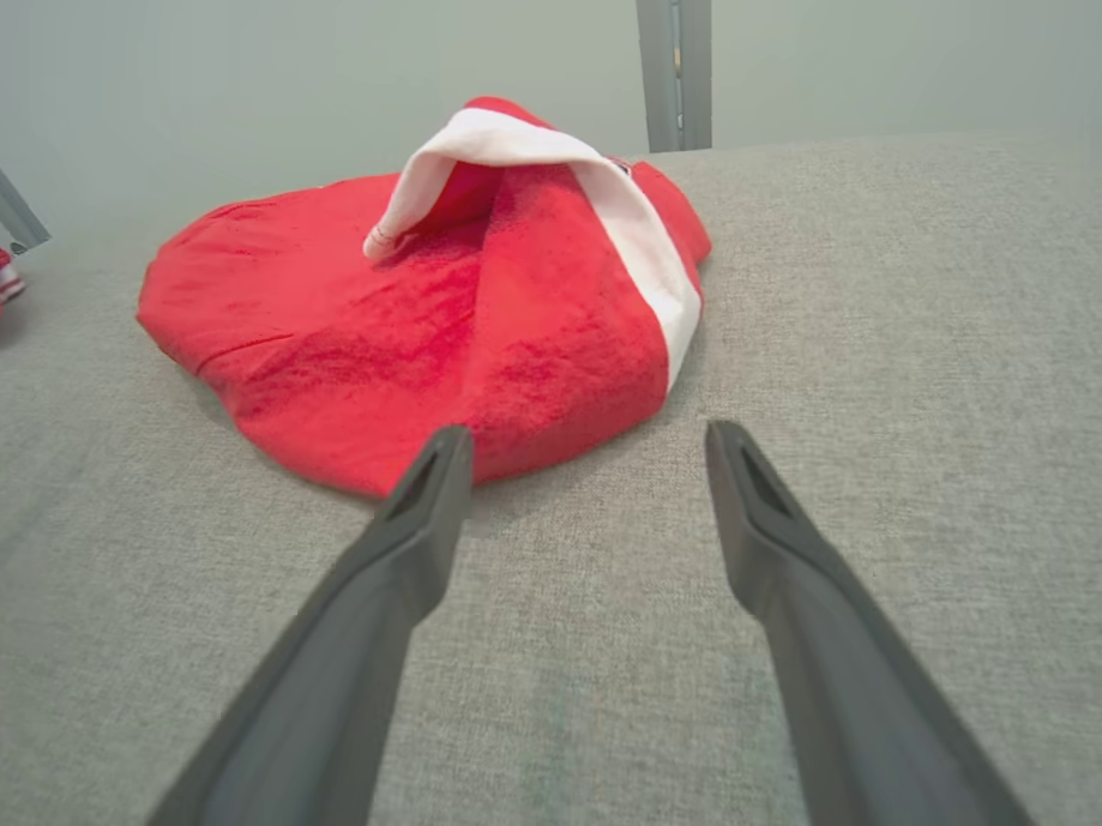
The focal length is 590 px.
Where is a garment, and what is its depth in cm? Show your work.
Pixel: (338, 324)
Endpoints: (224, 406), (692, 206)
Span in pixels = √((692 - 224)² + (406 - 206)²) = 509 px
Real span ≈ 19.8 cm
Depth = focal length × real span / span in pixels = 590 × 19.8 / 509 = 23.0 cm
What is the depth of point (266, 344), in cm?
21.0
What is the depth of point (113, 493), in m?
0.224
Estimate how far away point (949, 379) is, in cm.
19.2
